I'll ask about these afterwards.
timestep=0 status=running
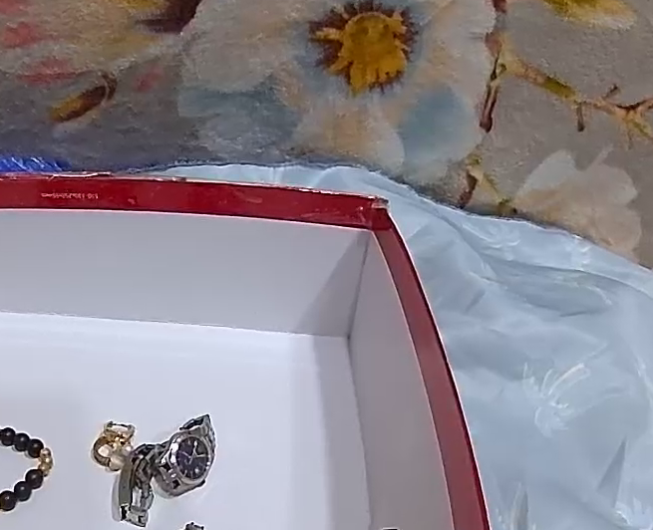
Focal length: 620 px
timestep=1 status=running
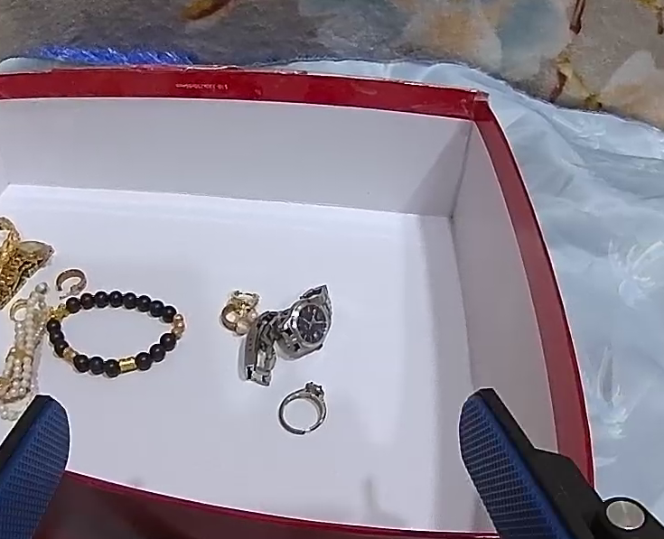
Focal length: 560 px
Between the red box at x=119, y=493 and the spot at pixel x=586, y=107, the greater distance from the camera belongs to the spot at pixel x=586, y=107.
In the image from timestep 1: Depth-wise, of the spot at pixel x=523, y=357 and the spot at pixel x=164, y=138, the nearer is the spot at pixel x=523, y=357.
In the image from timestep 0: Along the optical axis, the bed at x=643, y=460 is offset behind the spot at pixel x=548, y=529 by 5.2 centimeters.
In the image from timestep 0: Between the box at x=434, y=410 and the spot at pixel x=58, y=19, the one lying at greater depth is the spot at pixel x=58, y=19.
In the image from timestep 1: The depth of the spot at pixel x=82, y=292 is 28.9 centimeters.
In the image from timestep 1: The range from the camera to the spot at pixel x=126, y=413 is 23.7 centimeters.
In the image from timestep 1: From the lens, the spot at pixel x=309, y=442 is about 23.6 centimeters away.
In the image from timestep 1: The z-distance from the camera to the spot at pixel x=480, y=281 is 27.7 centimeters.
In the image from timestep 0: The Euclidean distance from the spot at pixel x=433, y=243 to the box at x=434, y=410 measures 20.2 centimeters.
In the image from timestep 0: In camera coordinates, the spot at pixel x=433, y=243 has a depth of 39.8 centimeters.
